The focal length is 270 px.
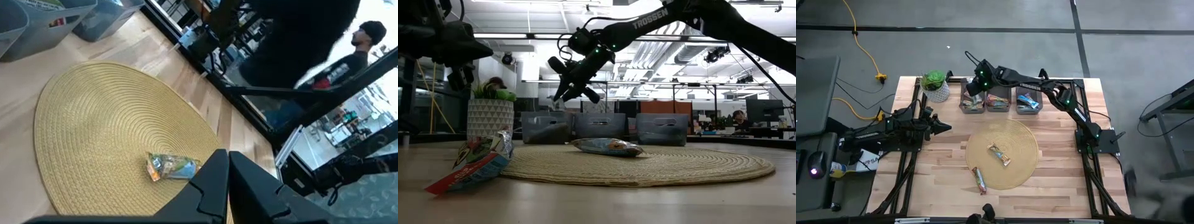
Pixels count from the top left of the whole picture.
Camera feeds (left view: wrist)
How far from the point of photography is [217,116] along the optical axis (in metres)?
0.65

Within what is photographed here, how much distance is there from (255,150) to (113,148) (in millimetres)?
449

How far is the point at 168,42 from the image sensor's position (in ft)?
2.40

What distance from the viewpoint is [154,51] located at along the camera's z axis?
2.038 ft

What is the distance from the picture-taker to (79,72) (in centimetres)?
37.0

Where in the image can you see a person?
[357, 37]

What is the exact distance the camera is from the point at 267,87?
2.566ft

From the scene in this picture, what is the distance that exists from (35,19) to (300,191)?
85.1cm

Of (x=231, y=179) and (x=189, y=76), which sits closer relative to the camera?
(x=231, y=179)

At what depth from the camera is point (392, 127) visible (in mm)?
2340

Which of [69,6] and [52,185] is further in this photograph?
[69,6]

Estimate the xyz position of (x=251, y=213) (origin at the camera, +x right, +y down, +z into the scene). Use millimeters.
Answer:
(14, 27, 70)

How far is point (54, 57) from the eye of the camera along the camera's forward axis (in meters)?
0.35

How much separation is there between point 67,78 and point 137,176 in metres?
0.16

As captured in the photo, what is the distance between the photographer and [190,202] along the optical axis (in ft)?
0.21

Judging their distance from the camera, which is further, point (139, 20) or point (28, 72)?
point (139, 20)

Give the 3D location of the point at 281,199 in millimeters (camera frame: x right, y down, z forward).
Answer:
(20, 21, 64)

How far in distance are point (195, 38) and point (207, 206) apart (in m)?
0.74
